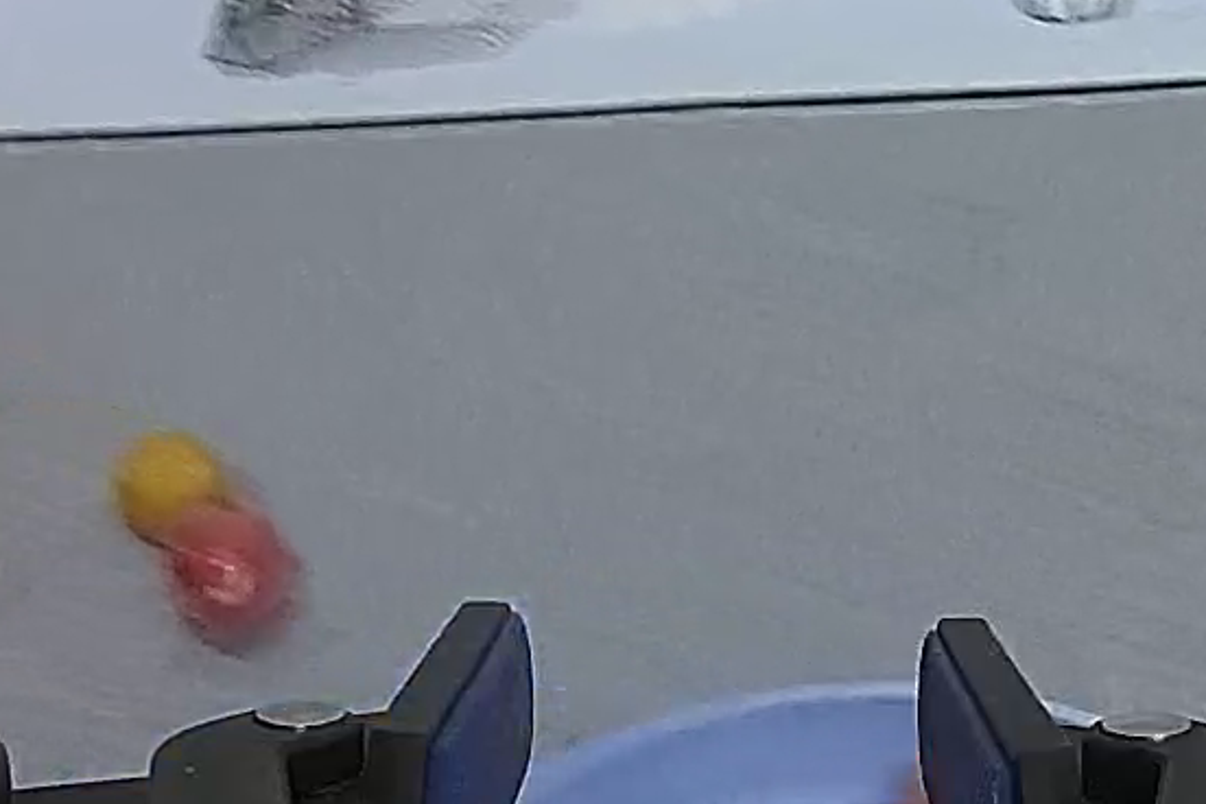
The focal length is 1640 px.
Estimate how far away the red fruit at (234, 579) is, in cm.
36.6
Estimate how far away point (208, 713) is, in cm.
33.3
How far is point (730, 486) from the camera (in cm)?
36.2
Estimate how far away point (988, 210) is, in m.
0.417
